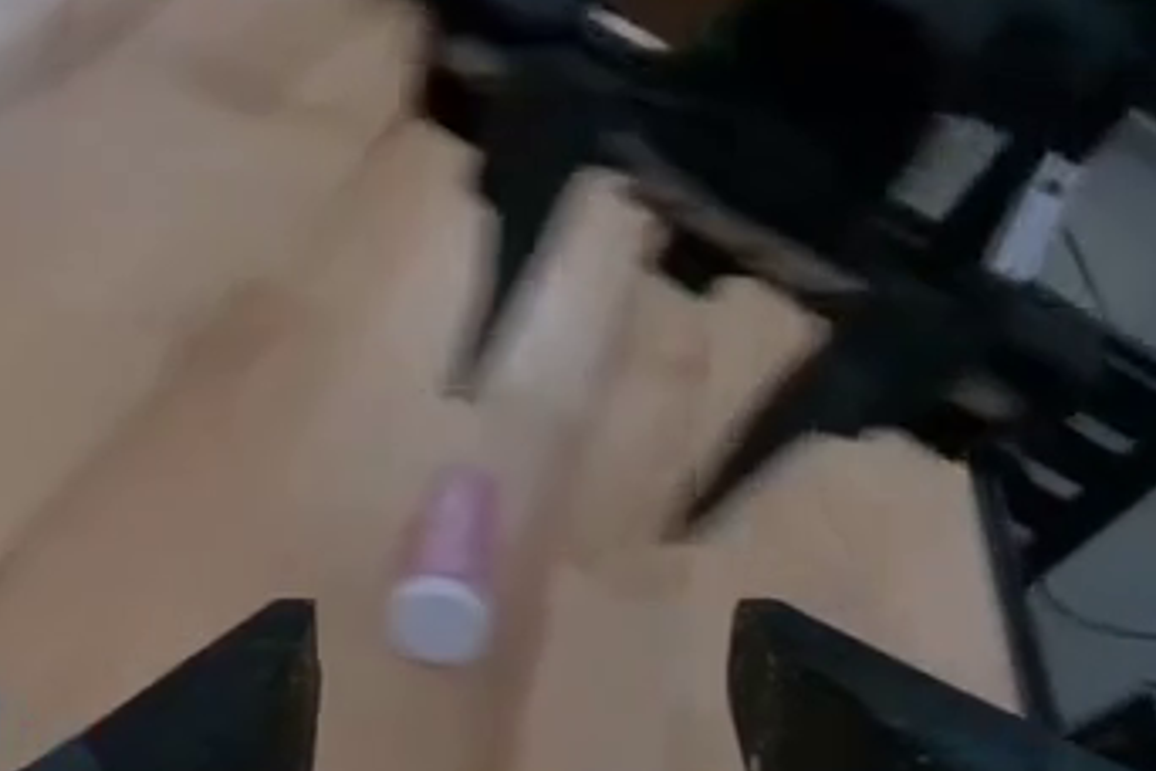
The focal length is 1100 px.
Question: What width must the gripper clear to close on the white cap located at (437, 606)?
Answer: 3 centimeters or so.

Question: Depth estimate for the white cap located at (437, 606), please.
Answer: Estimated at 30 centimeters.

